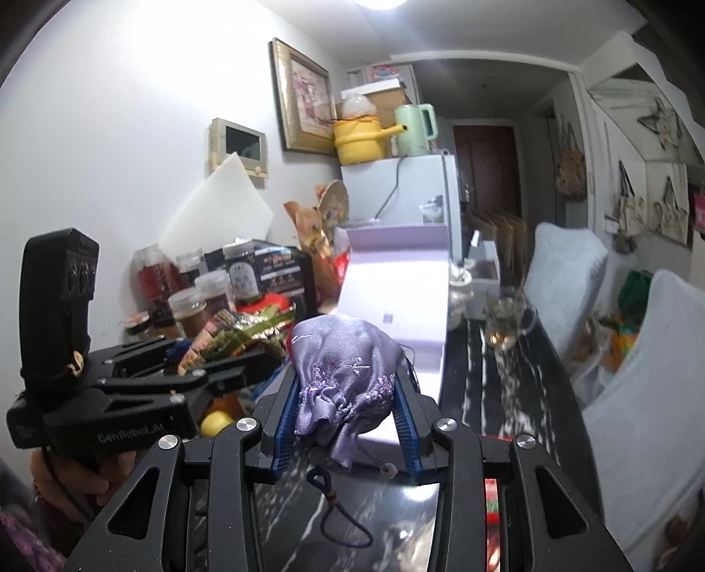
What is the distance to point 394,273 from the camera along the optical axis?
555mm

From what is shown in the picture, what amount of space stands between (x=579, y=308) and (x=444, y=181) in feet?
2.433

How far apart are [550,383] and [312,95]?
1276 mm

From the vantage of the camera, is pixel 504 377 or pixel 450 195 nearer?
pixel 504 377

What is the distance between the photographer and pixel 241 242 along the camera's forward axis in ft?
1.464

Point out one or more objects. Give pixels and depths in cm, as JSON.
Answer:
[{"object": "purple satin drawstring pouch", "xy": [342, 374], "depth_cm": 10.2}, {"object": "red snack packet", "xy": [491, 502], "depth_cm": 20.9}, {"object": "lemon", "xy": [216, 423], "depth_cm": 34.5}, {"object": "box", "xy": [397, 291], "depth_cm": 53.2}]

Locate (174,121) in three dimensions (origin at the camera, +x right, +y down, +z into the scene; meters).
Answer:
(-0.399, -0.414, 0.429)

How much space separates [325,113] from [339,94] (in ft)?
1.116

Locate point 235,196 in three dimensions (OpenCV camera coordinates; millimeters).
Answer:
(-291, -271, 629)

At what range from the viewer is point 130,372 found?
0.136 m

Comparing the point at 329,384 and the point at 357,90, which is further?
the point at 357,90

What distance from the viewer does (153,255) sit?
403mm

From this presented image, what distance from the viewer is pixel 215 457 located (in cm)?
5.8

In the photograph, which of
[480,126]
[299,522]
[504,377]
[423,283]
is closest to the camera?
[299,522]

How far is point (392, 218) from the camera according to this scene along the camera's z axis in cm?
113.9

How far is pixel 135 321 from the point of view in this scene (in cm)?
37.7

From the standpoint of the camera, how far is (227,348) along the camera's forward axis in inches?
5.83

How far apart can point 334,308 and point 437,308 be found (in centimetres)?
23.7
